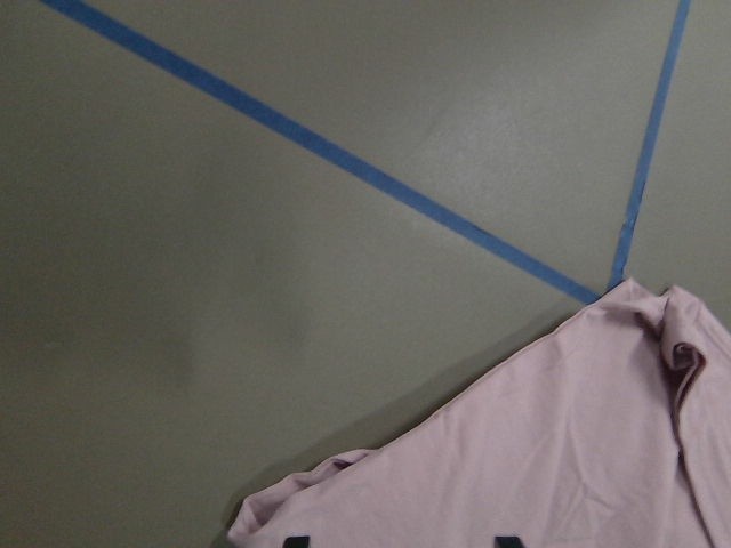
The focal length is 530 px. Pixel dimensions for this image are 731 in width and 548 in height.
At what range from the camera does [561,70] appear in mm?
331

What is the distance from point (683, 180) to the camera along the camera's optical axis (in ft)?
1.177

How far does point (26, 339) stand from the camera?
0.694 feet

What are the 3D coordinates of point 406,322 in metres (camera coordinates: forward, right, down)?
(0.271, 0.020, 0.023)

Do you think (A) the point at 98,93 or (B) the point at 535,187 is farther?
(B) the point at 535,187

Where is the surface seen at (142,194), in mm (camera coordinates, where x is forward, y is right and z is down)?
(233, -98, -36)

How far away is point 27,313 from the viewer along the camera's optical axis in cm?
21.3

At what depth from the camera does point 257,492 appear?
23.4cm

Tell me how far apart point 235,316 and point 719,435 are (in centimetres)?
31.5

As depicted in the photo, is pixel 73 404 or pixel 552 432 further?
pixel 552 432

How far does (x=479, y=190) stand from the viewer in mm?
297

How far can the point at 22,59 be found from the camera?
22.3 cm

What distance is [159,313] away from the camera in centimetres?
23.0

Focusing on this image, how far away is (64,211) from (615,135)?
316mm

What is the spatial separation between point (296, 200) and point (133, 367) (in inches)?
4.11

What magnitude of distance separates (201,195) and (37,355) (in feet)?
0.307

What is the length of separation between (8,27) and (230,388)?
0.180 m

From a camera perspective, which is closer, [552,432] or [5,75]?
[5,75]

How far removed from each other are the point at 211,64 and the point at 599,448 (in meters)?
0.290

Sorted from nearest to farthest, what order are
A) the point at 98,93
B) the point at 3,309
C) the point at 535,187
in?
the point at 3,309 < the point at 98,93 < the point at 535,187

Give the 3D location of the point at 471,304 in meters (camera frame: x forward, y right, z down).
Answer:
(0.286, 0.057, 0.015)

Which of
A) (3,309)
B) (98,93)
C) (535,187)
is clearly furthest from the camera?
(535,187)

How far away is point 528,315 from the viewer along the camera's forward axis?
11.77 inches
